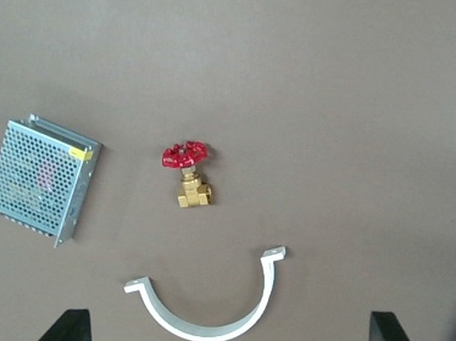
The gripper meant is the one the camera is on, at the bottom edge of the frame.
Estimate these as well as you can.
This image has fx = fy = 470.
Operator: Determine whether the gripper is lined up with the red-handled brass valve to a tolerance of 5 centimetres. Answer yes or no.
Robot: no
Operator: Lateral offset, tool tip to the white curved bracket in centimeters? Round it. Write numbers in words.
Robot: five centimetres left
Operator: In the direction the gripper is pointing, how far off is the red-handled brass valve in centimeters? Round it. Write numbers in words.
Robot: thirty-six centimetres
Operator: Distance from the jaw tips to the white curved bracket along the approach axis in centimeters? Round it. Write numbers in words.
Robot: thirty-nine centimetres
